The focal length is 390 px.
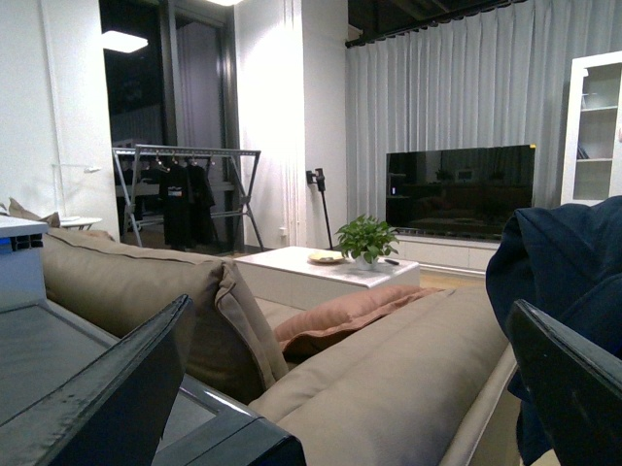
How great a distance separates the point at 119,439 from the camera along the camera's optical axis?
69mm

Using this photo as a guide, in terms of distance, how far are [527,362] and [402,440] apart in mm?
412

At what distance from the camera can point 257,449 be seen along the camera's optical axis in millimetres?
241

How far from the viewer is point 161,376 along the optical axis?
0.082 meters

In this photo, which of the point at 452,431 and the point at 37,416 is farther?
the point at 452,431

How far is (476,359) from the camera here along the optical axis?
68.4 cm

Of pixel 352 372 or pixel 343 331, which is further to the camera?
pixel 343 331

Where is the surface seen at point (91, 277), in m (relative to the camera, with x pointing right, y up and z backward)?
(-0.454, -0.079, -0.799)

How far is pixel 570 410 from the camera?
0.077 metres

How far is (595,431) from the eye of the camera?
72 millimetres

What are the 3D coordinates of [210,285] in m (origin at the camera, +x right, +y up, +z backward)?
(-0.158, -0.074, -0.612)

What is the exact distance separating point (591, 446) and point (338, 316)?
0.956 metres

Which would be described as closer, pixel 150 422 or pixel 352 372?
pixel 150 422

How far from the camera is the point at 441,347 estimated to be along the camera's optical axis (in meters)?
0.669

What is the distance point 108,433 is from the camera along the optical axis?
0.216ft

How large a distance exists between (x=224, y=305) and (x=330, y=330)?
16.00 inches

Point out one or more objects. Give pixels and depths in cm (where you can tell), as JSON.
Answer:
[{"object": "green plant", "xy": [366, 239]}, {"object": "low white table", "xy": [311, 266]}, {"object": "rack", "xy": [199, 151]}, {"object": "brown sofa", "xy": [388, 369], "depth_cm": 57.0}, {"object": "big black TV", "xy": [462, 189]}]

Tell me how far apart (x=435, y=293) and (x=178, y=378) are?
1.068m
